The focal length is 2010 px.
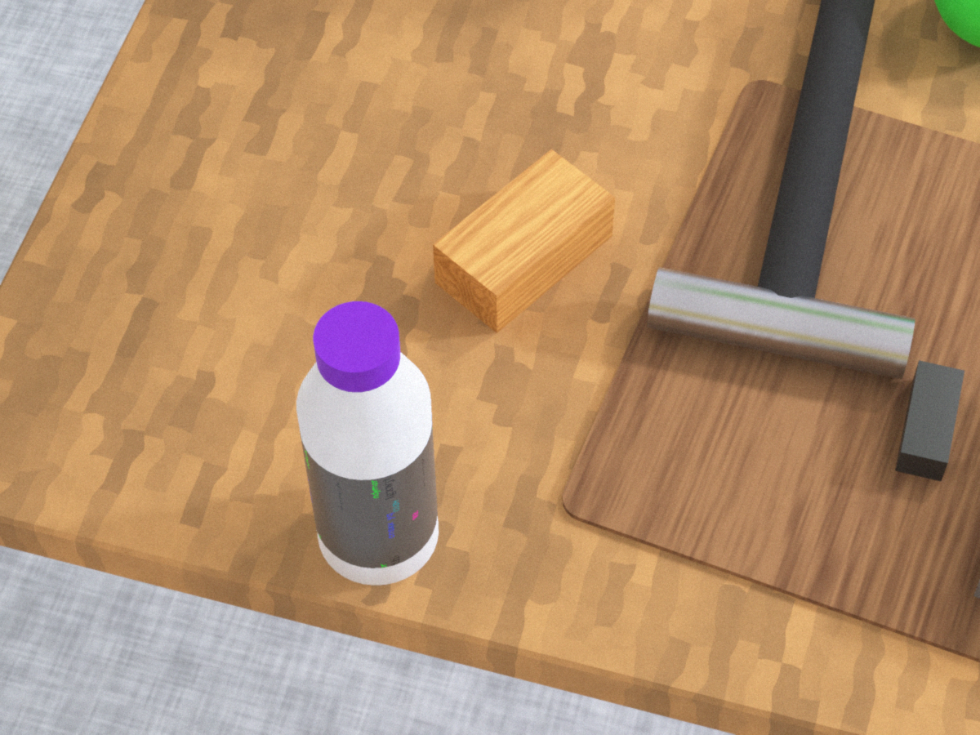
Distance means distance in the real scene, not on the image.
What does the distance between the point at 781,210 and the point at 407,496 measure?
0.232 m

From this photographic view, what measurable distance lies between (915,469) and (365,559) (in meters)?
0.230

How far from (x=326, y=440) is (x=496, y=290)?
0.154 metres

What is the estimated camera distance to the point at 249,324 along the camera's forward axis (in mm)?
877

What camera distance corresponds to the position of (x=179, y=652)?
166.9 cm

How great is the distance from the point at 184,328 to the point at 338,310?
0.187 meters

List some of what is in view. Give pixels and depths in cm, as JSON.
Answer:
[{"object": "hammer", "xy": [799, 234], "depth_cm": 86.7}]

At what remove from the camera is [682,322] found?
2.796ft

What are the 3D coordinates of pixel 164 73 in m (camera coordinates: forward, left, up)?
(0.957, 0.155, 0.140)

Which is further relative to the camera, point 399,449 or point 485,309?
point 485,309

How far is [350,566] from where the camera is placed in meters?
0.798

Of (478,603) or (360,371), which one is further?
(478,603)

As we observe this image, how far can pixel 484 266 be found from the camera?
33.79 inches

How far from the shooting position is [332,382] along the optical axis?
703 mm

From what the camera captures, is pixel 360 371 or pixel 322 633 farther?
pixel 322 633

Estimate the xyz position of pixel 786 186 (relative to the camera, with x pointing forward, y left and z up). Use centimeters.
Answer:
(88.7, -13.1, 8.0)

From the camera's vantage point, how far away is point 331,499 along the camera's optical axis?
0.756 meters

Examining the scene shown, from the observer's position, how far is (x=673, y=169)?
92.3cm
